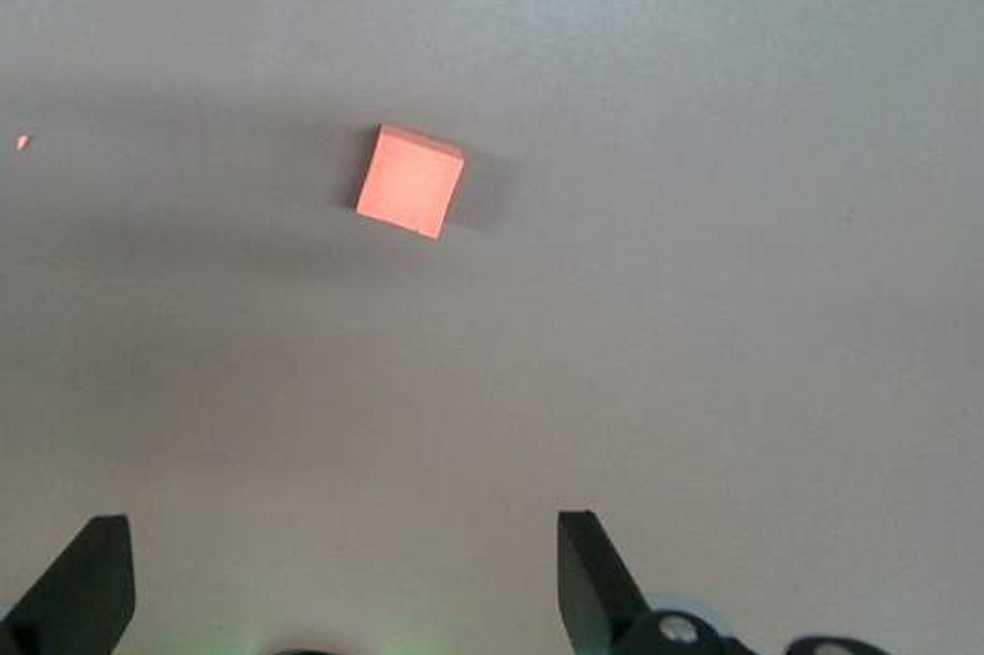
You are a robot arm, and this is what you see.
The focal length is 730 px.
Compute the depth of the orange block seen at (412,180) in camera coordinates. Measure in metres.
0.516 metres
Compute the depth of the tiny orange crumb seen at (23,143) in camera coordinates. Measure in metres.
0.582 metres
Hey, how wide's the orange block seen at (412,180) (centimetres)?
6.3 centimetres
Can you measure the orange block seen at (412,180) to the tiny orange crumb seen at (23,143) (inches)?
12.7 inches
